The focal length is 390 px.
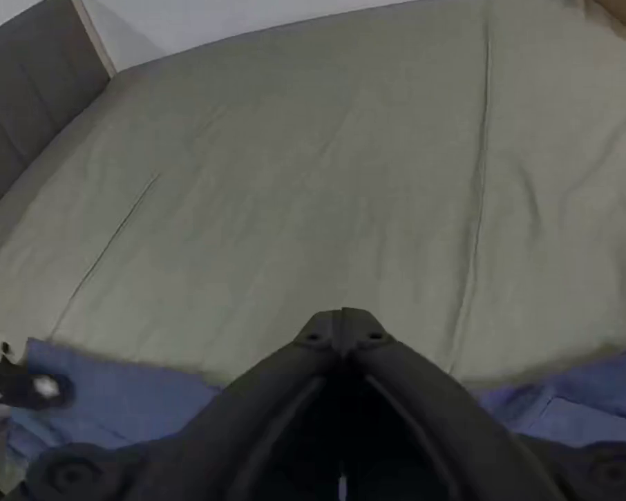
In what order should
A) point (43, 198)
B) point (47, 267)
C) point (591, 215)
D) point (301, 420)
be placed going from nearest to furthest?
1. point (301, 420)
2. point (591, 215)
3. point (47, 267)
4. point (43, 198)

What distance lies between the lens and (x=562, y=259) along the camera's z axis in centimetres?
33.3

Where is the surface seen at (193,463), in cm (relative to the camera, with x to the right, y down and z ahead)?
(-2.0, 3.7, 6.1)

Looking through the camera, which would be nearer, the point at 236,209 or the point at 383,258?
the point at 383,258

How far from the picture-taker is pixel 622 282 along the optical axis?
29.5 centimetres

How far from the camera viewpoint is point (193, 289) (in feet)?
1.460

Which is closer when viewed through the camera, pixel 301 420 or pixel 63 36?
pixel 301 420

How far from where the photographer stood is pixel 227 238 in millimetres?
484

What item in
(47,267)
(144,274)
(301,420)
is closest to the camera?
(301,420)

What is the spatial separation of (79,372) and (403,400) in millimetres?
449

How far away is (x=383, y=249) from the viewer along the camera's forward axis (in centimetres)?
40.6

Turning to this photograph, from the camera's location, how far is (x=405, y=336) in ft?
1.119

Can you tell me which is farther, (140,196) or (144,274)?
(140,196)

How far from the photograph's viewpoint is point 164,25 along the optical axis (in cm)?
103.0

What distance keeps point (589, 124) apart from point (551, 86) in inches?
4.26

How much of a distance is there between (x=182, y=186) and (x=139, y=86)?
1.934 feet

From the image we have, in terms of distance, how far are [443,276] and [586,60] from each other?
49.9 centimetres

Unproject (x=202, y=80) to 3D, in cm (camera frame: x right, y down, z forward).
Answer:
(-27.1, -39.1, 84.6)

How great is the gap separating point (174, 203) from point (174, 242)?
0.084 m

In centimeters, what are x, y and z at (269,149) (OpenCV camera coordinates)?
(-6.8, -15.2, 58.1)

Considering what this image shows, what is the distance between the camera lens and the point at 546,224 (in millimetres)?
360

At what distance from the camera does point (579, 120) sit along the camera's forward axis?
0.431 meters

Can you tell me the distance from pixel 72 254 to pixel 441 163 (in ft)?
1.830
